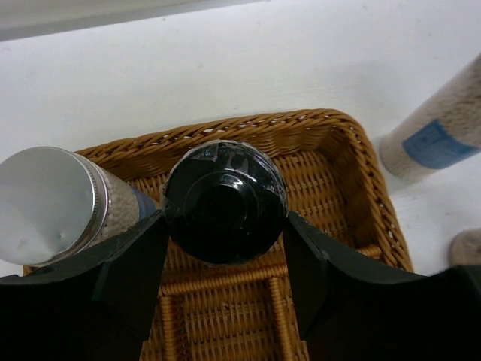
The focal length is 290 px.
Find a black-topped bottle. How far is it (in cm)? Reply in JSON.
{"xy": [223, 197], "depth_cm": 11.6}
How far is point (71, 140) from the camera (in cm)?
31.9
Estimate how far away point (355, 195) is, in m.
0.260
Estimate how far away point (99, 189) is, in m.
0.146
